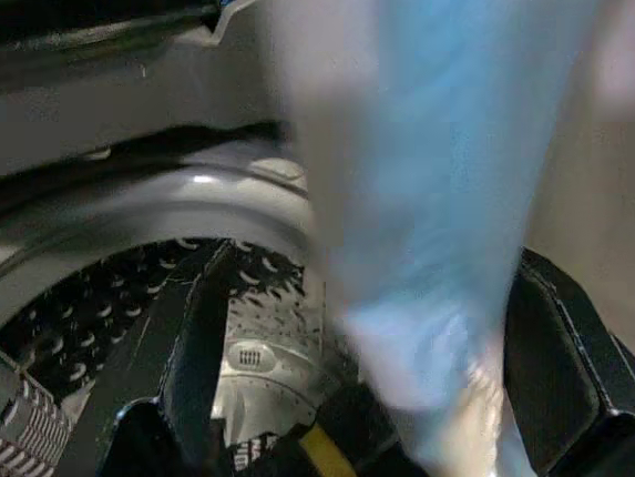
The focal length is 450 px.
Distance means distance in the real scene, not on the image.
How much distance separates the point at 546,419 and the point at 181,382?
61mm

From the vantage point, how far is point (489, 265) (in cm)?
8.0

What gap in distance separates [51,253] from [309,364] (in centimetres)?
31.6

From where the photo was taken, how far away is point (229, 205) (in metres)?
0.403

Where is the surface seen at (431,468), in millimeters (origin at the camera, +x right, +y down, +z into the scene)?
(24, 48, 93)

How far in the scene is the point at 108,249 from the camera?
38.5 centimetres

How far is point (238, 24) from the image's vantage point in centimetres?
28.0

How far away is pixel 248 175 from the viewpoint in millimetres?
388

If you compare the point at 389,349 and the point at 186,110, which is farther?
the point at 186,110

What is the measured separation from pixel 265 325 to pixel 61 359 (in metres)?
0.208

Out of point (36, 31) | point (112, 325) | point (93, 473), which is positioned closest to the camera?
point (93, 473)

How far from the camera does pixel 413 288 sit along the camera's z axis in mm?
79

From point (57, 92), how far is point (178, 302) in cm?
25.5

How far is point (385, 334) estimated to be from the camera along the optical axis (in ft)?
0.262

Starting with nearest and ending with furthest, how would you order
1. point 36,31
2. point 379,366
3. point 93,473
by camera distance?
point 93,473
point 379,366
point 36,31

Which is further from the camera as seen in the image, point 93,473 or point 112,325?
point 112,325

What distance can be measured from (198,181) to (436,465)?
330mm

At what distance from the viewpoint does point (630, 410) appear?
6.3 cm

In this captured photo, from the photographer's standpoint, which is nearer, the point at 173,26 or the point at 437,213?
the point at 437,213

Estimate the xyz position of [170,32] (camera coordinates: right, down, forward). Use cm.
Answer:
(-9.1, -12.7, 27.8)

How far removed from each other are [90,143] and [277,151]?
0.145m

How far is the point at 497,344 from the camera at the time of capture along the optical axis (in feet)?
0.281

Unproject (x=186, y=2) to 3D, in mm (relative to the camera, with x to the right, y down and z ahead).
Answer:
(-81, -147, 280)
